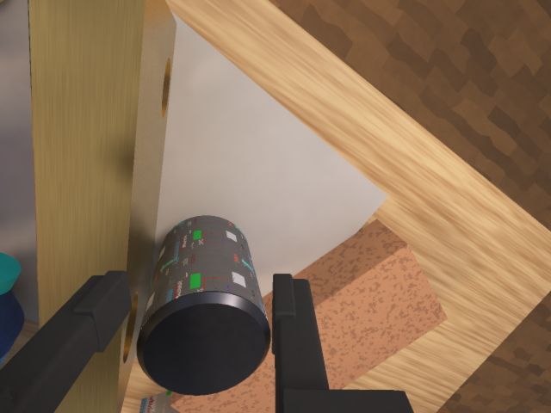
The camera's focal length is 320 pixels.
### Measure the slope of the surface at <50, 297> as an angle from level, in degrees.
0

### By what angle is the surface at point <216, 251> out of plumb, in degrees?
0

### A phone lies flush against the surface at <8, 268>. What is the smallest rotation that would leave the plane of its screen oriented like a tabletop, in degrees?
90

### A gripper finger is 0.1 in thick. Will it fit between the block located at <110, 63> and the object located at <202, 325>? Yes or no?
yes

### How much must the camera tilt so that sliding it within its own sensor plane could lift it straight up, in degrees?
65

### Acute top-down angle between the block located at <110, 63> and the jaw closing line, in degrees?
79

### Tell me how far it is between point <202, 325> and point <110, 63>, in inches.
5.1

